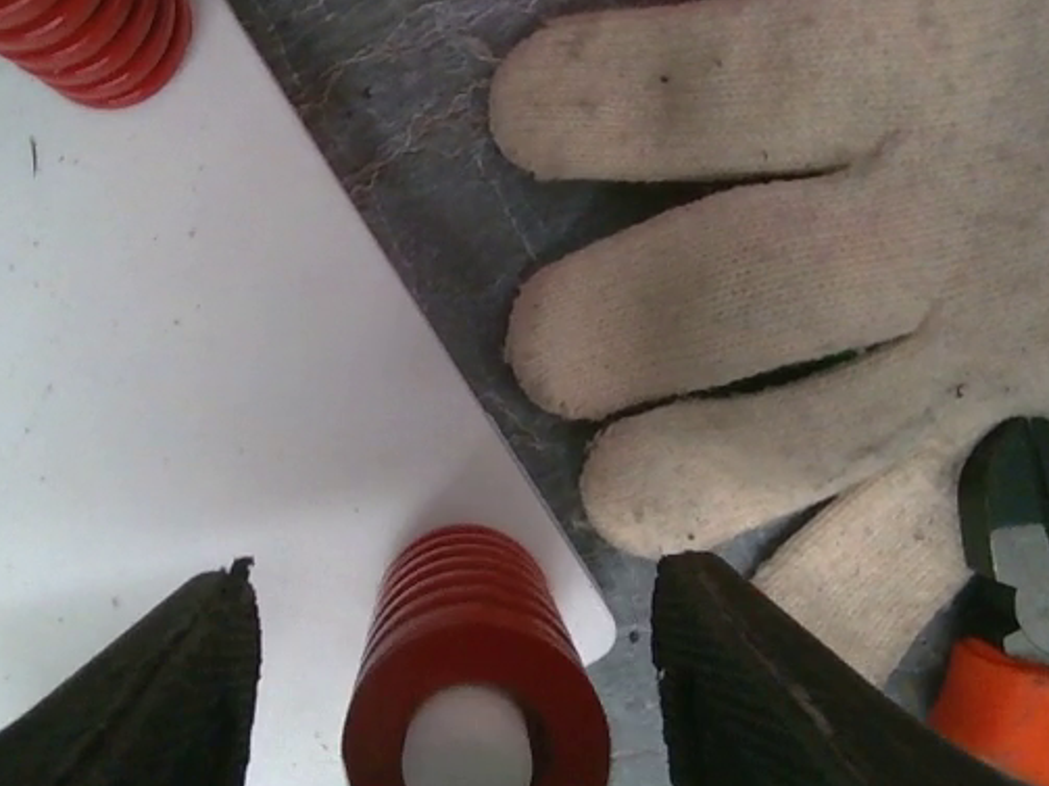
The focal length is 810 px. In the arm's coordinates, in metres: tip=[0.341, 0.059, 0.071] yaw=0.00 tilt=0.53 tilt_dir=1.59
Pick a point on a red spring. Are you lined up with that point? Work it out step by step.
Red spring: at (468, 616)
Where the gripper would land: (435, 605)
Error right in the picture ≈ 0.004 m
Error up in the picture ≈ 0.000 m
Picture right, in the arm's axes = (cos(yaw), sin(yaw)) = (cos(0.00), sin(0.00)) = (1.000, 0.000)
Picture up, in the arm's axes = (-sin(yaw), cos(yaw)) = (0.000, 1.000)
Move = error right * picture right + error up * picture up = 0.004 * (1.000, 0.000) + 0.000 * (0.000, 1.000) = (0.004, 0.000) m
Target = tip + move = (0.341, 0.059) + (0.004, 0.000) = (0.345, 0.059) m
Length of the move = sqrt(0.004^2 + 0.000^2) = 0.004 m
Lined up (within 0.02 m)? 0.004 < 0.02, so yes
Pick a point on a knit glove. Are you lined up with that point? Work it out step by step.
Knit glove: at (922, 105)
Where the gripper would land: (435, 605)
Error right in the picture ≈ 0.075 m
Error up in the picture ≈ 0.068 m
Picture right, in the arm's axes = (cos(yaw), sin(yaw)) = (cos(0.00), sin(0.00)) = (1.000, 0.000)
Picture up, in the arm's axes = (-sin(yaw), cos(yaw)) = (0.000, 1.000)
Move = error right * picture right + error up * picture up = 0.075 * (1.000, 0.000) + 0.068 * (0.000, 1.000) = (0.075, 0.068) m
Target = tip + move = (0.341, 0.059) + (0.075, 0.068) = (0.416, 0.127) m
Length of the move = sqrt(0.075^2 + 0.068^2) = 0.101 m
Lined up (within 0.02 m)? 0.101 >= 0.02, so no
